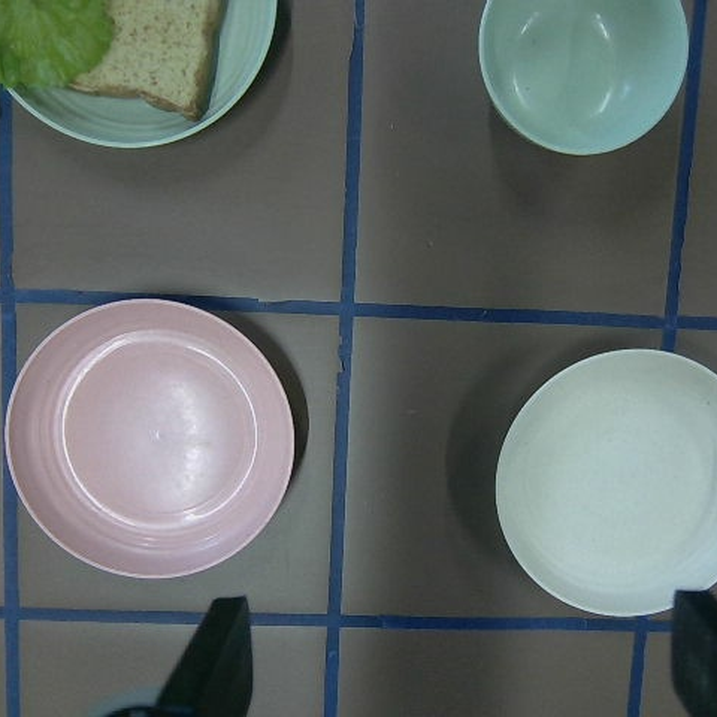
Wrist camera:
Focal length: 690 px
What horizontal direction, left or right, takes the cream plate located at (631, 480) to the pink plate located at (151, 436) in this picture? Left
Is a finger opening of 400 mm wide enough for the pink plate located at (151, 436)? Write 1 for yes and 0 for no. 1
